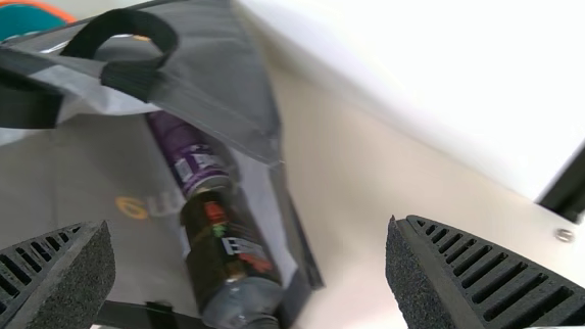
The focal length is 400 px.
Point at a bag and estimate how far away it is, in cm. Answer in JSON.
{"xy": [60, 157], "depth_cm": 48.7}
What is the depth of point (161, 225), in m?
0.45
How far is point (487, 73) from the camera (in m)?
0.35
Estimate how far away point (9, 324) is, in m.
0.07
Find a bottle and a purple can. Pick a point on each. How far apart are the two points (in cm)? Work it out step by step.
Bottle: at (235, 280), depth ≈ 32.0 cm
Purple can: at (197, 169), depth ≈ 42.3 cm
Gap across the image ≈ 11.0 cm
Depth gap = 42.3 - 32.0 = 10.3 cm
Straight-line distance = √(gap across the image² + depth gap²) = √(11.0² + 10.3²) = 15.1 cm
